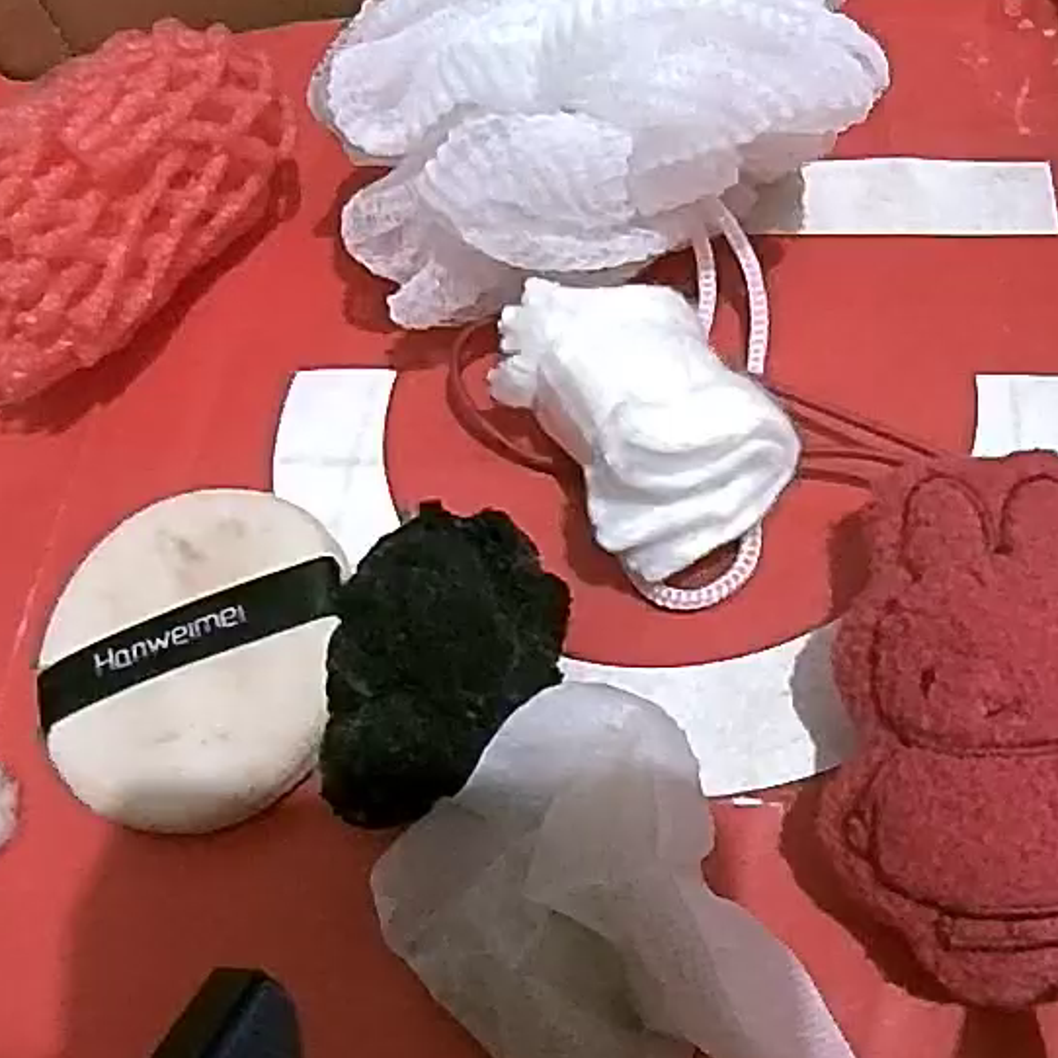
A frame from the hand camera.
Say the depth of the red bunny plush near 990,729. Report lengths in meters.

0.133 meters.

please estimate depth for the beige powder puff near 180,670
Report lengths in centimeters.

16.6 centimeters.

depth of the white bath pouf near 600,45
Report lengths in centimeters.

15.4 centimeters.

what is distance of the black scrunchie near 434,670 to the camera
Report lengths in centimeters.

14.5 centimeters.

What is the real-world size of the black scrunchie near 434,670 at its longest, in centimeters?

4.1 centimeters.

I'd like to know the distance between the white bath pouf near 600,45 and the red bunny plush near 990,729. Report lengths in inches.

4.2 inches.

